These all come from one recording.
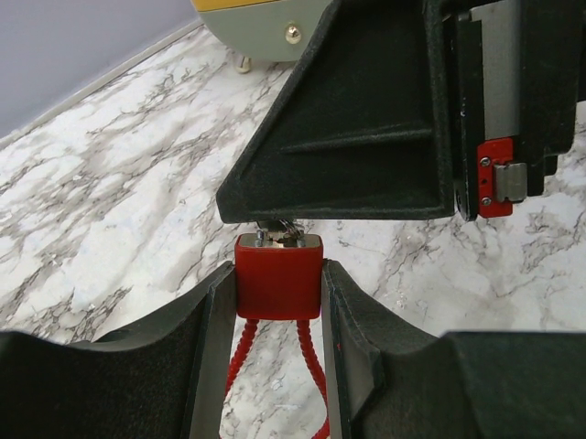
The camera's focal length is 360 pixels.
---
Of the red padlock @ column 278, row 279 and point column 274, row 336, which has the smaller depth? the red padlock @ column 278, row 279
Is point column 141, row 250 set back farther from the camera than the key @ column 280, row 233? yep
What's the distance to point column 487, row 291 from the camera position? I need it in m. roughly 0.285 meters
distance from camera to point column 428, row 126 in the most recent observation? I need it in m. roughly 0.095 meters
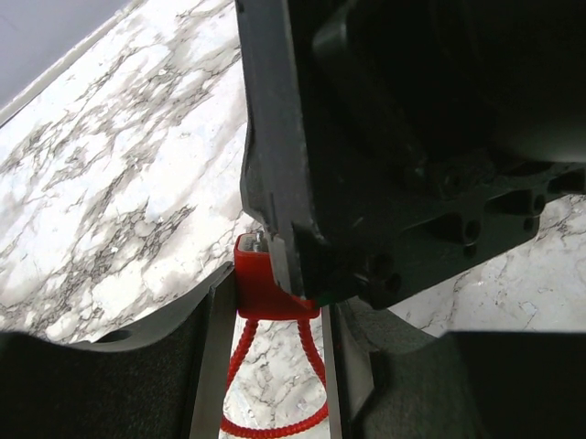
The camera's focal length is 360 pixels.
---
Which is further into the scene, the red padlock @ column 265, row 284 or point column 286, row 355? point column 286, row 355
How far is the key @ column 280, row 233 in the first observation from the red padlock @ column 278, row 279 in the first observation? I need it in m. roughly 0.017 meters
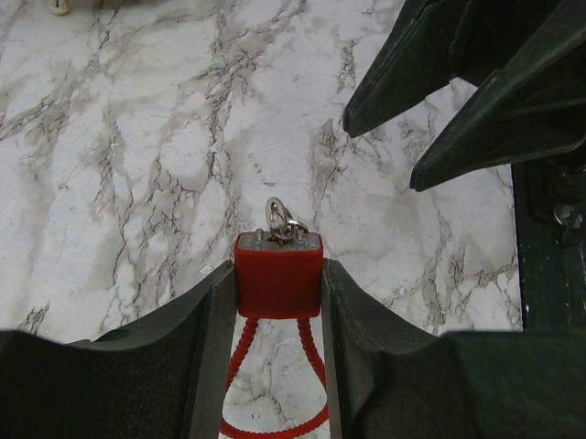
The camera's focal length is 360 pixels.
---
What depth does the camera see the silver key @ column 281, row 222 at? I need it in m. roughly 0.139 meters
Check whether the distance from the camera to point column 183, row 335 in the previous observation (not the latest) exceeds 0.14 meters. nope
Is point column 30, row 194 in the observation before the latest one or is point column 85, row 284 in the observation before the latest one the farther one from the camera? point column 30, row 194 in the observation before the latest one
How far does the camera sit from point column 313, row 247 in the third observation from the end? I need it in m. roughly 0.132 meters
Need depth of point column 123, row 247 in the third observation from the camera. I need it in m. roughly 0.289 meters
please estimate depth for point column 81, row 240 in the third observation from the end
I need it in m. roughly 0.369 meters
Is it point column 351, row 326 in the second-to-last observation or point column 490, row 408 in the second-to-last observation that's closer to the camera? point column 490, row 408 in the second-to-last observation
